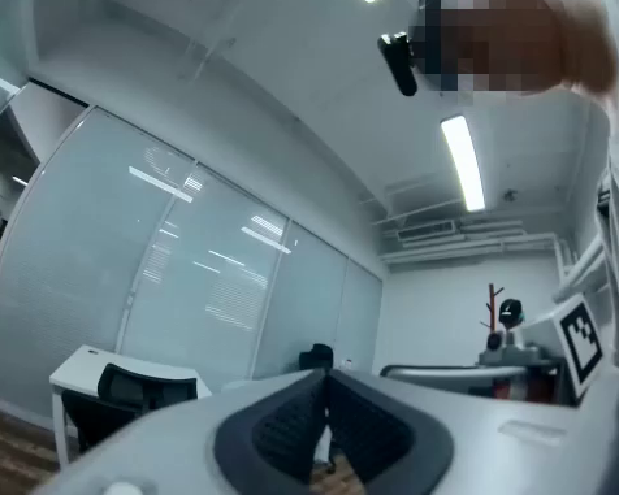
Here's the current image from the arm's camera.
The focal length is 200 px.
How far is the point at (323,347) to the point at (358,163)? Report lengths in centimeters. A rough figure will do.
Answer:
about 259 centimeters
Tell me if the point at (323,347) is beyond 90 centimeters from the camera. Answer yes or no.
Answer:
yes
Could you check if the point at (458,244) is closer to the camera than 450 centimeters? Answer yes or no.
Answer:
yes
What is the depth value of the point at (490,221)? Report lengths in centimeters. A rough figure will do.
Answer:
about 237 centimeters
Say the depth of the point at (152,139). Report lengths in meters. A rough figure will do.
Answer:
about 1.45 meters
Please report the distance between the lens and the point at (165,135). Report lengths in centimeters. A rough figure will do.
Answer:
about 155 centimeters
